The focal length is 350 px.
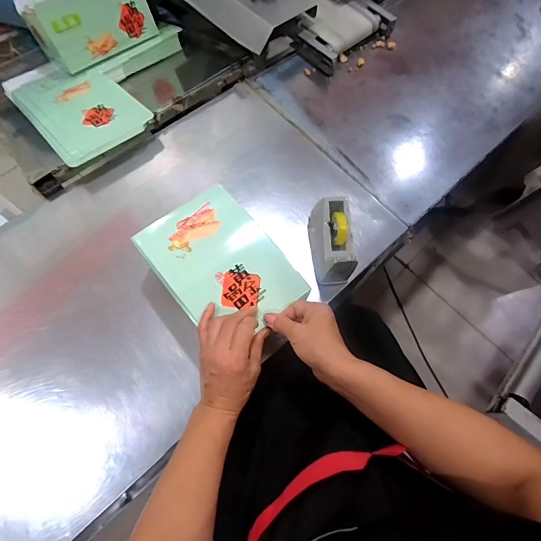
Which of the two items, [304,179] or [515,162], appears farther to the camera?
[515,162]

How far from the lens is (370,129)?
827 millimetres

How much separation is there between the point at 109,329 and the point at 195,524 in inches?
14.38

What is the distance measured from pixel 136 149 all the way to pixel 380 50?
682 mm

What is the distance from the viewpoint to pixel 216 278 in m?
0.52

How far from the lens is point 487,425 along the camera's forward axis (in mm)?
353

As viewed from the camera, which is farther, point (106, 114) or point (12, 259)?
point (106, 114)

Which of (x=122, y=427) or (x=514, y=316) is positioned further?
(x=514, y=316)

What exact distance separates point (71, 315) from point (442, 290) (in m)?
1.17

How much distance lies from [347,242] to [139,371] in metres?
0.41

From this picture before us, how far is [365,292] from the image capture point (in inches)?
47.12

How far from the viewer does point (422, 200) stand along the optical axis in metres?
0.74

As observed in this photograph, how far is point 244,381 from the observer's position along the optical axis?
17.51 inches

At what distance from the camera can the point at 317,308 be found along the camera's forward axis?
0.47 metres

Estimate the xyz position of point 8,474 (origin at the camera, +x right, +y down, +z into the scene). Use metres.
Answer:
(-0.383, 0.300, 0.517)

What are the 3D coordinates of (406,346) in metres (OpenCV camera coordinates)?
(0.459, 0.256, 1.162)

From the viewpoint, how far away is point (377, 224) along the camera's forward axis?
0.71 m

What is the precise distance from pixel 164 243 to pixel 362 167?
1.538 ft

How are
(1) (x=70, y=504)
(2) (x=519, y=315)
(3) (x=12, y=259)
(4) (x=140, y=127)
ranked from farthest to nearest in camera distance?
1. (2) (x=519, y=315)
2. (4) (x=140, y=127)
3. (3) (x=12, y=259)
4. (1) (x=70, y=504)

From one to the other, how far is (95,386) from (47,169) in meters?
0.42

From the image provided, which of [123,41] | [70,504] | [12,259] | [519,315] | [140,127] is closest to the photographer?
[70,504]

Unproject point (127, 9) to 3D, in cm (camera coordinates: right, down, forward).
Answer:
(-33.2, -60.7, 84.9)

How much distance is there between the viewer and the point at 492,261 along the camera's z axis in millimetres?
1328
